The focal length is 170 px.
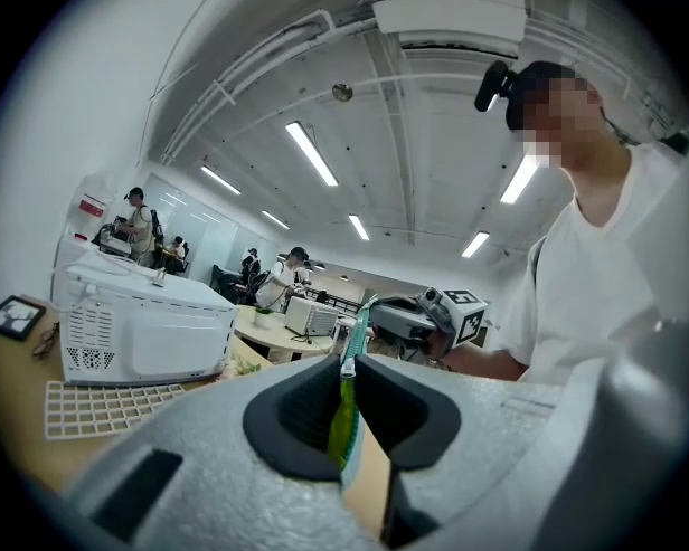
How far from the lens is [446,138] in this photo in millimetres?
1700

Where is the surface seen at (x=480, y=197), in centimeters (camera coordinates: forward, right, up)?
(242.4, 250.9, 143.7)

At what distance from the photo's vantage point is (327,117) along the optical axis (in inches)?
82.51

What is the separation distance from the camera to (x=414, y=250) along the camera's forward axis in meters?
5.09

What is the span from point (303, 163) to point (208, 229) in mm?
3501

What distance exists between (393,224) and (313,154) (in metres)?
3.34

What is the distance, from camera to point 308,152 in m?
1.99

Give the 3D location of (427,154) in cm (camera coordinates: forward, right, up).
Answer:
(210.5, 129.1, 187.3)

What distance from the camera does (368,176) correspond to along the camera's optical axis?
3229 millimetres

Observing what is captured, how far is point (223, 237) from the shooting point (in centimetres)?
468.0

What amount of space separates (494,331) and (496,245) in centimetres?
257.2

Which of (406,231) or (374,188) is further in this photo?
(406,231)

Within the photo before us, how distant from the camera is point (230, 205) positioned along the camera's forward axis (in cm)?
460.9

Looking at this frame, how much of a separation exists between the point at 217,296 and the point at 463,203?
12.876 feet

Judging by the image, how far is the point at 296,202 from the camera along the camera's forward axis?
533.3 cm

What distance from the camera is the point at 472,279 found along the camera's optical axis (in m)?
4.33

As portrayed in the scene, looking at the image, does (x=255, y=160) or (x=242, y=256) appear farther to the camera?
(x=242, y=256)

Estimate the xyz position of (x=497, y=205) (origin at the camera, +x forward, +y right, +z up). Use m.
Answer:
(2.355, 2.864, 1.309)

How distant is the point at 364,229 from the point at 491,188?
2895 mm

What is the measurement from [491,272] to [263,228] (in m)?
7.81

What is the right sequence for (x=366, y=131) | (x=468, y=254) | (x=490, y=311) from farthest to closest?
(x=490, y=311) > (x=468, y=254) > (x=366, y=131)

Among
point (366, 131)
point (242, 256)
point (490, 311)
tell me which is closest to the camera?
point (366, 131)
